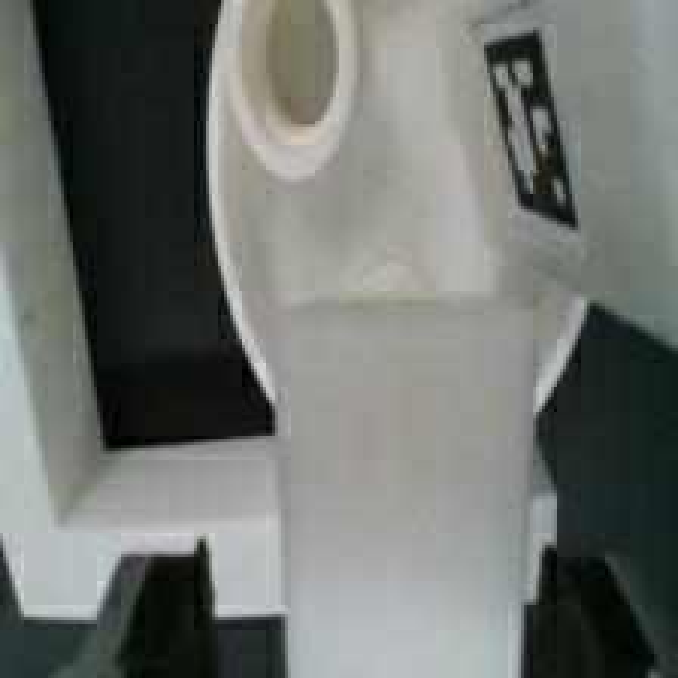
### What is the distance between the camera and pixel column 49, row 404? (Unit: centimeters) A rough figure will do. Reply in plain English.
Approximately 15 cm.

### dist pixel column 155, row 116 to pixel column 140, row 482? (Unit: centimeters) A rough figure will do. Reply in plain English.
approx 7 cm

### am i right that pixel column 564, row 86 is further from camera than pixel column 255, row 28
no

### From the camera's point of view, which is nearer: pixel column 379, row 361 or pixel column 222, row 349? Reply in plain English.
The nearer one is pixel column 379, row 361.

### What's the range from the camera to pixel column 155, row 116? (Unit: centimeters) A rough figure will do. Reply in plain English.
The camera is 15 cm from pixel column 155, row 116.

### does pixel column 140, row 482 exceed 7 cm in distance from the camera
yes

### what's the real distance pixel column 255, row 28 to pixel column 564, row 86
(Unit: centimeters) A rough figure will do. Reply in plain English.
It's about 8 cm.

